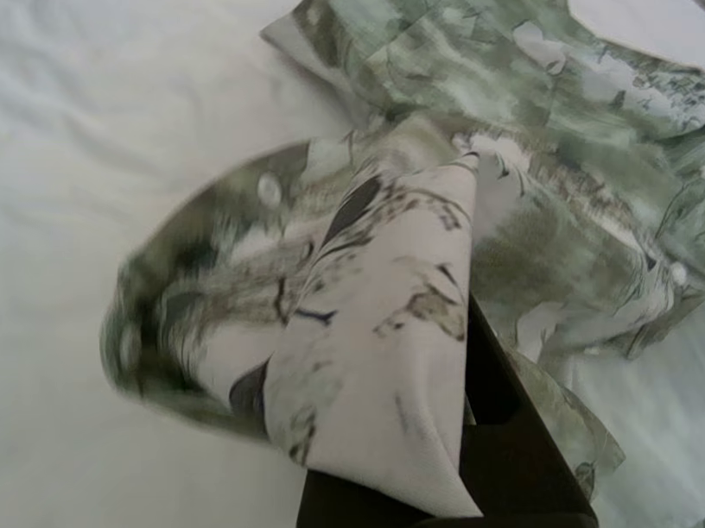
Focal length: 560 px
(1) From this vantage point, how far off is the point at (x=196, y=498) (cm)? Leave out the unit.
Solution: 26.4
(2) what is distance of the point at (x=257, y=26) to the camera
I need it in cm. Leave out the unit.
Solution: 42.8
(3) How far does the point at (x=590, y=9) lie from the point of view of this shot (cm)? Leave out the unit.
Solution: 50.2
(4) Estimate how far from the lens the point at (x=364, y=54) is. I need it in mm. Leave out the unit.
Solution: 374
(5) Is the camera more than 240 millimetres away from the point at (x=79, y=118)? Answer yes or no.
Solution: Yes.
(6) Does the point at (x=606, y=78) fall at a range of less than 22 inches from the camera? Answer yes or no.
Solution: Yes.
